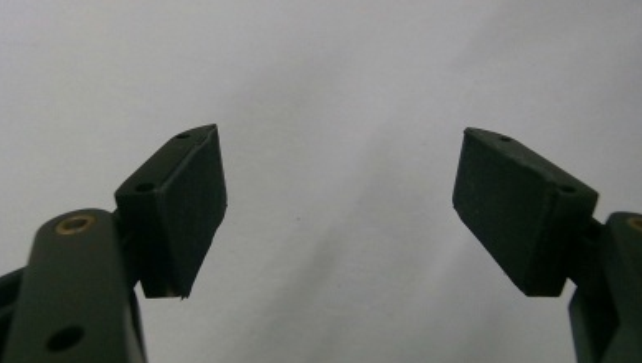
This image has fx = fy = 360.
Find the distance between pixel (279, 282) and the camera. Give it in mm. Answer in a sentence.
Looking through the camera, pixel (279, 282) is about 154 mm away.
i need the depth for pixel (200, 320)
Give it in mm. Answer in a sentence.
Pixel (200, 320) lies at roughly 155 mm from the camera.
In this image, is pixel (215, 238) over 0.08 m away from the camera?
yes
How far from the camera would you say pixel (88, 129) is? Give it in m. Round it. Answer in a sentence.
Relative to the camera, pixel (88, 129) sits at a depth of 0.20 m.
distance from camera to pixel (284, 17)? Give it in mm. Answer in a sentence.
Relative to the camera, pixel (284, 17) sits at a depth of 200 mm.
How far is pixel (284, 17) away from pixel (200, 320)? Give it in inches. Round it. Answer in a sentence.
In the real scene, pixel (284, 17) and pixel (200, 320) are separated by 6 in, point to point.
